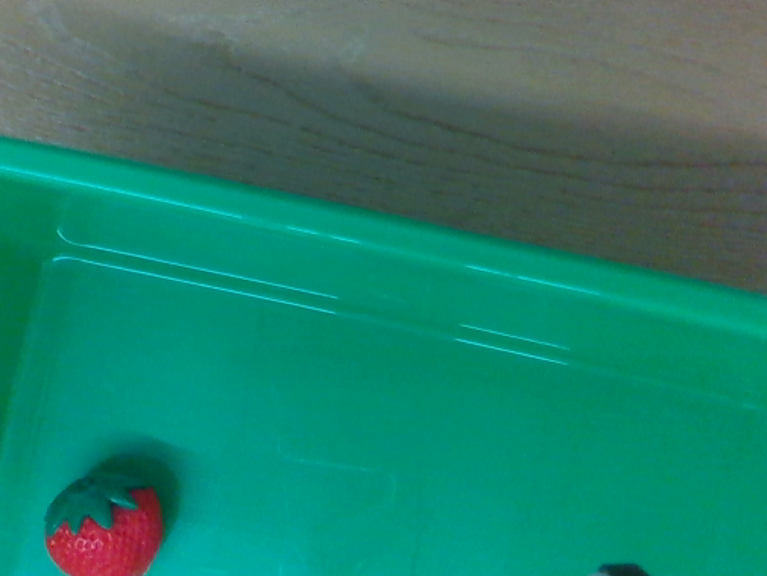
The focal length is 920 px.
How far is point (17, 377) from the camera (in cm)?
40.1
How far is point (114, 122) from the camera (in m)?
0.409
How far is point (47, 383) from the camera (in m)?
0.401
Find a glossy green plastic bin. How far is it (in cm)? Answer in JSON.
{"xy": [383, 412], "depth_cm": 39.5}
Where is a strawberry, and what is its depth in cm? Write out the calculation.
Position in the image: (104, 522)
Edges: (59, 494), (151, 563)
Span in the image = sqrt((151 - 59)^2 + (563 - 494)^2) = 115 px
Actual span ≈ 4.5 cm
Depth = focal length * actual span / span in the image = 920 * 4.5 / 115 = 36.0 cm
